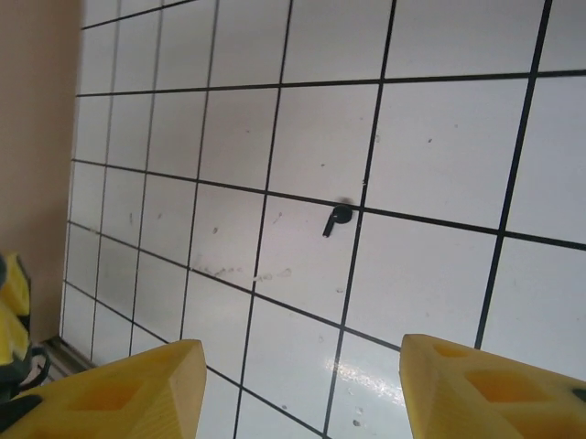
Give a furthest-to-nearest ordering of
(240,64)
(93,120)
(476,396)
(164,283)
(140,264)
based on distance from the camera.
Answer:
(93,120), (140,264), (164,283), (240,64), (476,396)

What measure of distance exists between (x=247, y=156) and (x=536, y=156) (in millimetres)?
240

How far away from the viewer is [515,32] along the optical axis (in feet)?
0.75

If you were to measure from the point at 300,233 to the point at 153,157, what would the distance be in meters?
0.24

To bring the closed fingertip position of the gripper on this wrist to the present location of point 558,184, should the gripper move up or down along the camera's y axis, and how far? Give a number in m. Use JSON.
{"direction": "up", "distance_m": 0.058}

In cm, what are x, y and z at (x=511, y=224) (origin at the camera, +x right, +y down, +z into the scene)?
(14.0, 0.1, 23.0)

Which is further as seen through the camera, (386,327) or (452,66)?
(386,327)

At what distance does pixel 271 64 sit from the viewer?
34.1 centimetres

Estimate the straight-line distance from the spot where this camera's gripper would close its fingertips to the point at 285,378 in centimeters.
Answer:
26.7

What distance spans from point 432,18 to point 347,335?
0.25 meters

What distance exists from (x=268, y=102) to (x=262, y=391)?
280 millimetres

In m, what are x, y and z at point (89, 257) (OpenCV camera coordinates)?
(-0.310, 0.052, 0.546)

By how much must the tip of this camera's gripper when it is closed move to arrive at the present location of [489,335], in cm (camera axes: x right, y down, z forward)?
(12.9, 4.0, 14.5)

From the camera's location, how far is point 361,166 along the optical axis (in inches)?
11.41

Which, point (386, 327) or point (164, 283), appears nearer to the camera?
point (386, 327)

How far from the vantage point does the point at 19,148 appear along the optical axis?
0.57m

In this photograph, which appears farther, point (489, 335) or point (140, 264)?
point (140, 264)

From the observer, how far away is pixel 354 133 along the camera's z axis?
29.3 cm

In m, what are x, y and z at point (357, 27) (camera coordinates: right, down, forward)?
(0.052, -0.158, 0.290)

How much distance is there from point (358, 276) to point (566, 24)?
21.0cm

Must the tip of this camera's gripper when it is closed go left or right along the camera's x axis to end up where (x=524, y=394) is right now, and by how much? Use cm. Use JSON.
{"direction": "right", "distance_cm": 4.0}

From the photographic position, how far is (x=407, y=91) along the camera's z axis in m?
0.27

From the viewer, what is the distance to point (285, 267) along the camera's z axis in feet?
1.10

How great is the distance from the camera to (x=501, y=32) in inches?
9.13

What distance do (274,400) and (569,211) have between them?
0.936 feet

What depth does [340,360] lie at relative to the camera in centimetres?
30.3

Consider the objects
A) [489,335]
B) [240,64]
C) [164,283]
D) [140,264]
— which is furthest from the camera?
[140,264]
